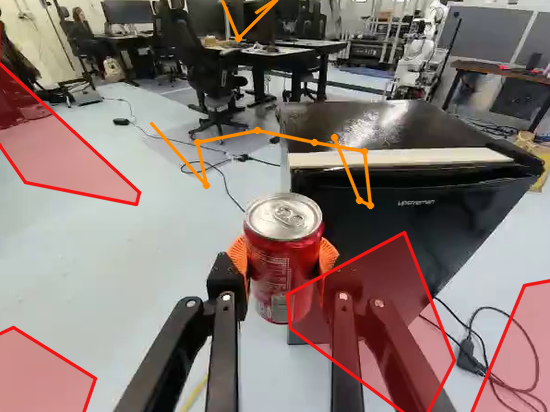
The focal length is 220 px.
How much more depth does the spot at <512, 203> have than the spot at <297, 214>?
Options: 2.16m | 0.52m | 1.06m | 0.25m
0.25m
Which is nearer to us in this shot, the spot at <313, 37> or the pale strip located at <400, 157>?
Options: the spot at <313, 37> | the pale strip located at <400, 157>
the pale strip located at <400, 157>
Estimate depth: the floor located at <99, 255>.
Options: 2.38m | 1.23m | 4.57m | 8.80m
1.23m
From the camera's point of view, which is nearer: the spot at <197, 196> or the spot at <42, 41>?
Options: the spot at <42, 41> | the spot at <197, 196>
the spot at <197, 196>
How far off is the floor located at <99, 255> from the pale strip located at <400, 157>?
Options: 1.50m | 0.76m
1.50m
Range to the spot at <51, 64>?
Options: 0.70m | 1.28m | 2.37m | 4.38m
4.38m
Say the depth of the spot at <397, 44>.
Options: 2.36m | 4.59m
4.59m
